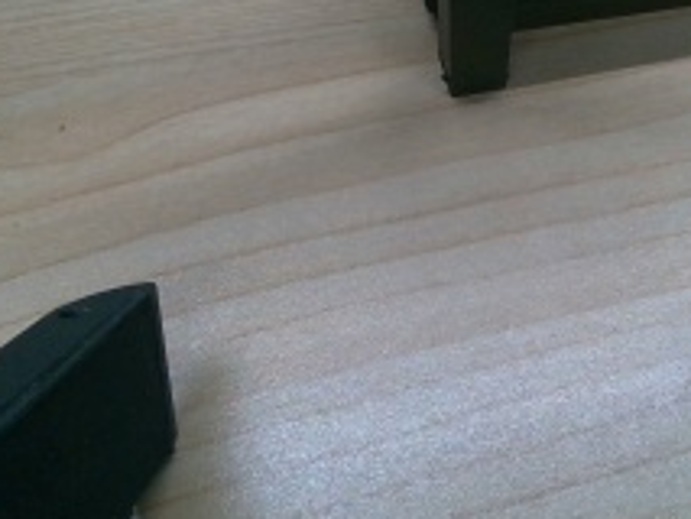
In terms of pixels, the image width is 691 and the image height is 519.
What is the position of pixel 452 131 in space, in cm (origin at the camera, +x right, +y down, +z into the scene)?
(1.4, -1.7, 9.3)

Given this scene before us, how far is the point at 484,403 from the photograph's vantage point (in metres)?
0.076

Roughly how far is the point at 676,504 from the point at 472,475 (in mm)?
22

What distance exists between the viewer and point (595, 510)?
7.0 cm

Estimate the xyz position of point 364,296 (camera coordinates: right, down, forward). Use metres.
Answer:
(0.003, 0.004, 0.084)

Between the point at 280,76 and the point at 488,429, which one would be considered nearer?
the point at 488,429

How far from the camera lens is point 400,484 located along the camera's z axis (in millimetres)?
74

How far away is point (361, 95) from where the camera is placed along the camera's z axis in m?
0.097

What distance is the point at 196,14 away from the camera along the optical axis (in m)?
0.107

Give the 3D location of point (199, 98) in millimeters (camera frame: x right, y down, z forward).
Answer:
(-20, -22, 100)

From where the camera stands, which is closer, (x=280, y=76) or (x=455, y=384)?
(x=455, y=384)

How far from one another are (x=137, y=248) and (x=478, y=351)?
4.3 centimetres

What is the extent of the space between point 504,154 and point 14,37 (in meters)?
0.073

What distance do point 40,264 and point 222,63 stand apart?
3.6cm

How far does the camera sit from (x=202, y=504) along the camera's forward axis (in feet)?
0.248

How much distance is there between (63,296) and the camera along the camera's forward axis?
88 mm

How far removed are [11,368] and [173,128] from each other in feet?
0.159

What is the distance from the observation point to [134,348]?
2.60 inches

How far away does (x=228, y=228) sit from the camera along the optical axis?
0.295ft

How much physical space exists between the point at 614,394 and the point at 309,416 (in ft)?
0.111
